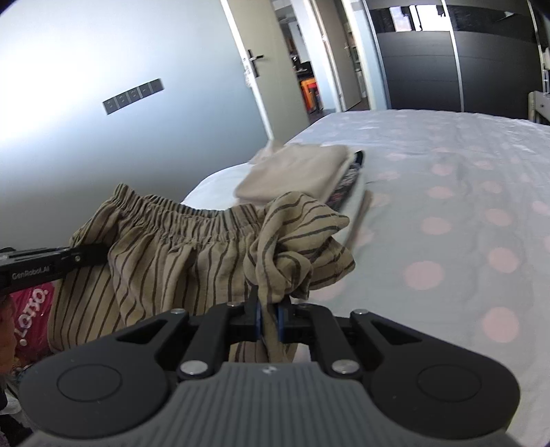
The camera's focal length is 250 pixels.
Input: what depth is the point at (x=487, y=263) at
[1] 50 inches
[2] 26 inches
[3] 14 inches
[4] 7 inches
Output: 3
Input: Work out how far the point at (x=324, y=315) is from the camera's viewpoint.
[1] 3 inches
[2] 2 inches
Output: 1
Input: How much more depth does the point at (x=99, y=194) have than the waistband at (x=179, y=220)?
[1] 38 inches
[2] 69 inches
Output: 1
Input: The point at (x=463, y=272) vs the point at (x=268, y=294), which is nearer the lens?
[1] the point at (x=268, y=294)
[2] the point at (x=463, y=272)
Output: 1
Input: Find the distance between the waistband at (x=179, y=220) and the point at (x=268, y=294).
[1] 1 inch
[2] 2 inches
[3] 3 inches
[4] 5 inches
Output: 4
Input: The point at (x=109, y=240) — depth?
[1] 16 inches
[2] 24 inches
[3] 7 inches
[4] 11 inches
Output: 3
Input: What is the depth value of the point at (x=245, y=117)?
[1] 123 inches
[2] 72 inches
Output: 2
